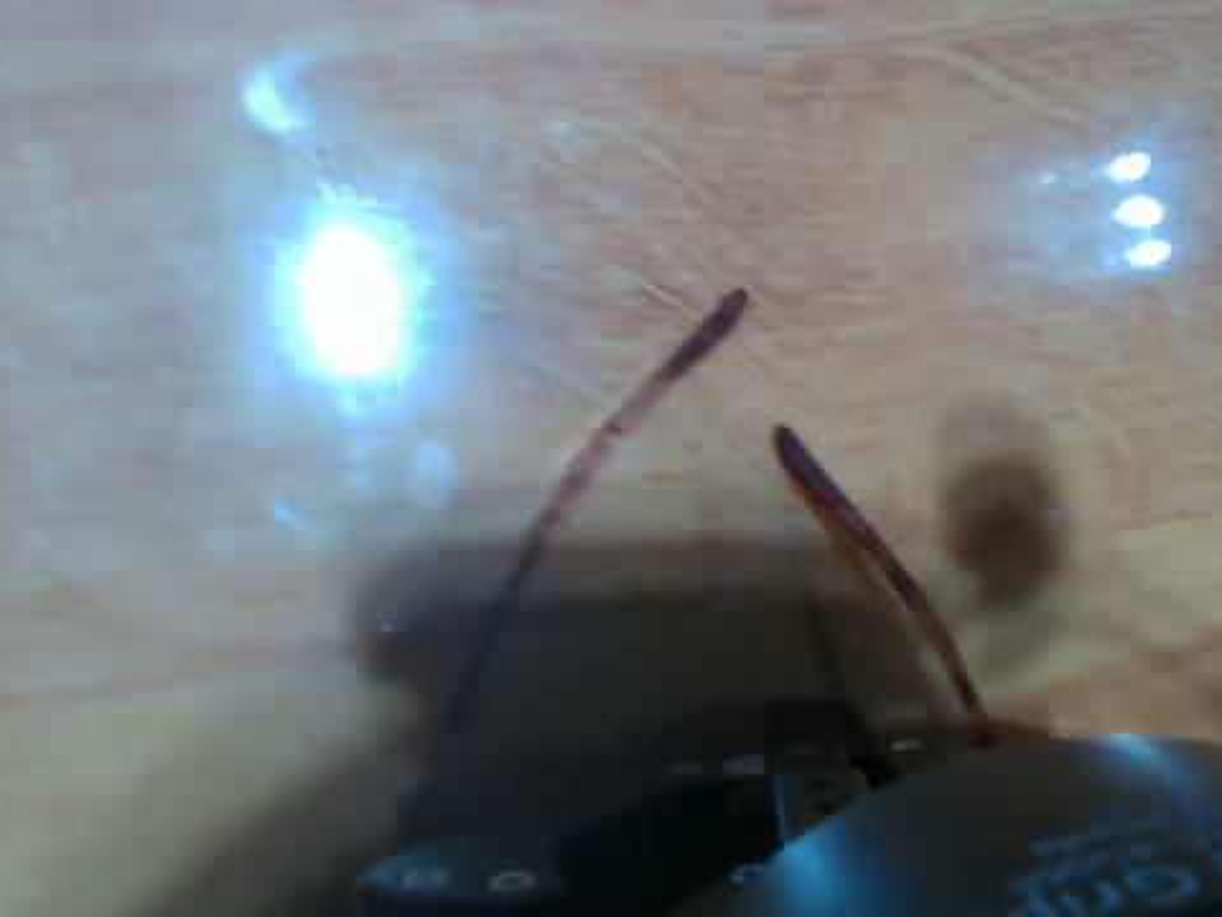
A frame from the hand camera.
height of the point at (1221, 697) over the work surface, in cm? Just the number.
0.0
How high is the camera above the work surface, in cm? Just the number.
21.1
